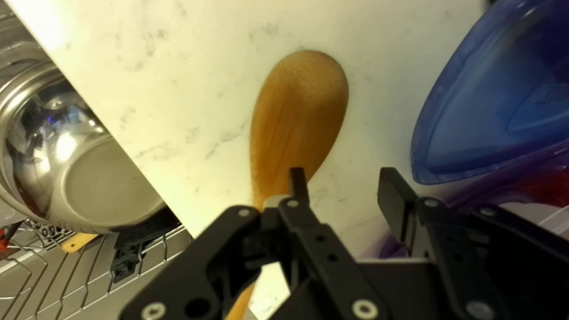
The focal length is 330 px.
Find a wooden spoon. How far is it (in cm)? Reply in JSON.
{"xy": [302, 102], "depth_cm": 20.0}
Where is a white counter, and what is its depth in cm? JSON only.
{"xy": [177, 89], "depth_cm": 18.5}
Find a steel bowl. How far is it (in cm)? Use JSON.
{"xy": [85, 164], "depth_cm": 39.2}
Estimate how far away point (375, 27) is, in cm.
20.5
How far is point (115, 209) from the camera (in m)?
0.437
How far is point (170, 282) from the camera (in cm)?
8.6
